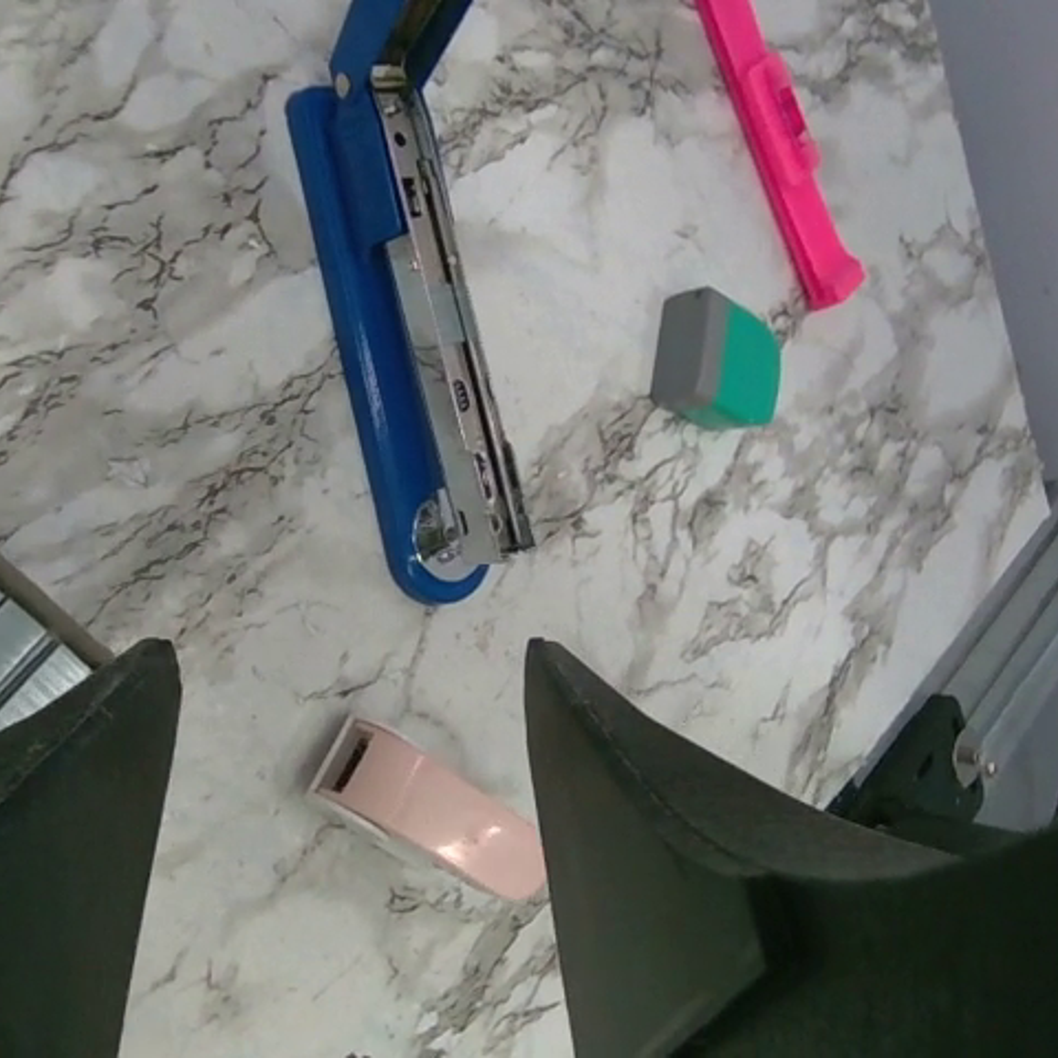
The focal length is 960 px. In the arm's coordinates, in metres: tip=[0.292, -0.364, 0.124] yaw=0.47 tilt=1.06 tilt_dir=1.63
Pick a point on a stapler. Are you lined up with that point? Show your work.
Stapler: at (435, 446)
Where the gripper would land if lowered straight down: (107, 637)
Gap right in the picture ≈ 0.089 m
Gap up in the picture ≈ 0.054 m
Picture right, in the arm's axes = (cos(yaw), sin(yaw)) = (cos(0.47), sin(0.47)) = (0.892, 0.453)
Picture up, in the arm's axes = (-sin(yaw), cos(yaw)) = (-0.453, 0.892)
Move = gap right * picture right + gap up * picture up = 0.089 * (0.892, 0.453) + 0.054 * (-0.453, 0.892) = (0.055, 0.088) m
Target = tip + move = (0.292, -0.364) + (0.055, 0.088) = (0.347, -0.276) m
Length of the move = sqrt(0.055^2 + 0.088^2) = 0.104 m
Lined up (within 0.02 m)? 0.104 >= 0.02, so no
